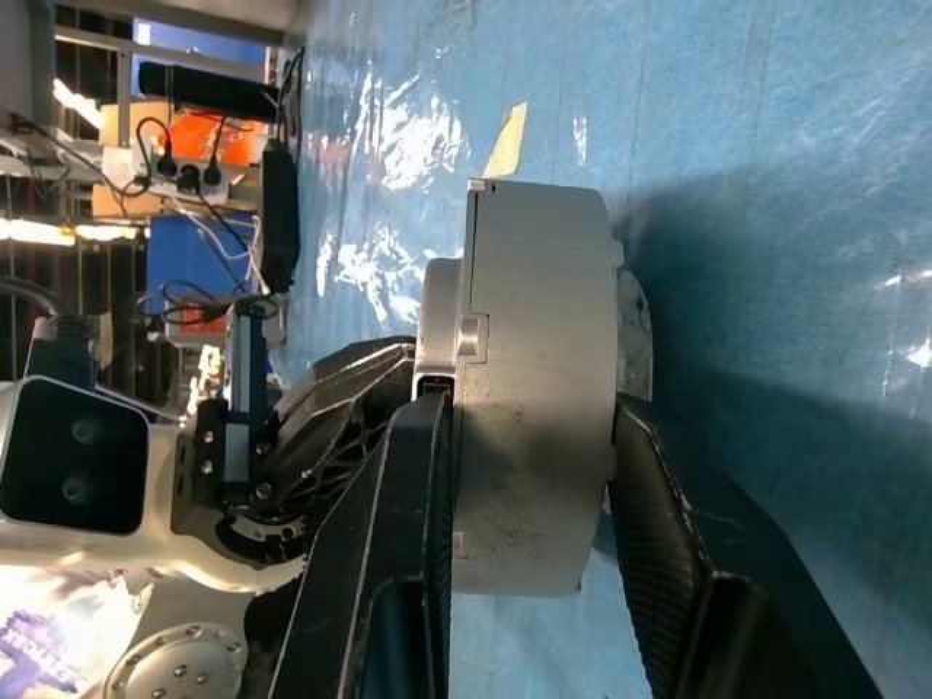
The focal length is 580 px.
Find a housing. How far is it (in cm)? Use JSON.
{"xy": [532, 409], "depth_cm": 8.8}
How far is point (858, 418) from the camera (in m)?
0.088
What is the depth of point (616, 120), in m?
0.147
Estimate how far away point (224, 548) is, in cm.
18.3
